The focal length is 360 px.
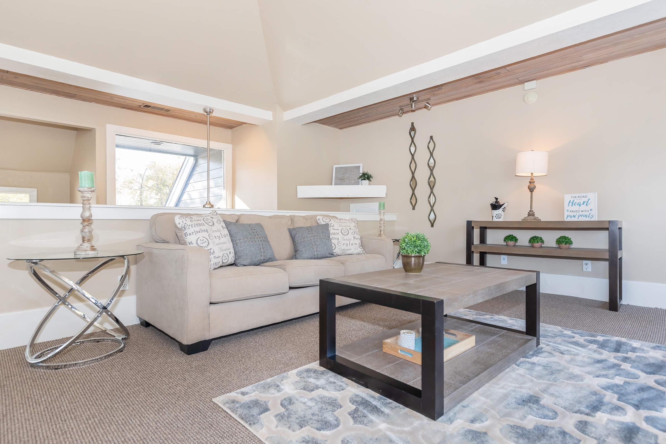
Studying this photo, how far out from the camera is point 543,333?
2.41m

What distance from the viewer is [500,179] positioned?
4172 mm

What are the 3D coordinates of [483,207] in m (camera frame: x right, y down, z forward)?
(1.80, -0.17, 4.32)

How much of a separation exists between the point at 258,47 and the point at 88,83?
1677 mm

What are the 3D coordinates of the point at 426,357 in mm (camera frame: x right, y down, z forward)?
(355, 515, 1372)

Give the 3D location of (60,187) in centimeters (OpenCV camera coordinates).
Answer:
(-433, -54, 573)

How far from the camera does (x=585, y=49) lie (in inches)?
124

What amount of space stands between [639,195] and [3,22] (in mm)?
5503

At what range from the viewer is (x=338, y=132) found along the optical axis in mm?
5781

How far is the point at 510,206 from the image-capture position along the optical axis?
409 cm

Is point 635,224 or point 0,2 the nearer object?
point 0,2

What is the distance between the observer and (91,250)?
2.24m

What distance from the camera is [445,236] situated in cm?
466

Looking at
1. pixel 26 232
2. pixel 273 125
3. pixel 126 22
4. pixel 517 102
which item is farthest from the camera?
pixel 273 125

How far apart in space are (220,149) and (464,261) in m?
3.95

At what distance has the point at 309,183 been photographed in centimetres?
526

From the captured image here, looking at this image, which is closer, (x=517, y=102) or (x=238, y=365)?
(x=238, y=365)

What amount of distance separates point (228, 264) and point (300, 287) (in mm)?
548

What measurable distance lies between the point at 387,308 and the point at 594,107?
282 centimetres

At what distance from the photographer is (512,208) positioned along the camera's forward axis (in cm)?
407

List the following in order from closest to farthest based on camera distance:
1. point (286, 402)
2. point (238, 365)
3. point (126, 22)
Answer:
1. point (286, 402)
2. point (238, 365)
3. point (126, 22)

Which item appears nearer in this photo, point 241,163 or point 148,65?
point 148,65

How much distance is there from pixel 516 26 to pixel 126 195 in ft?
16.4
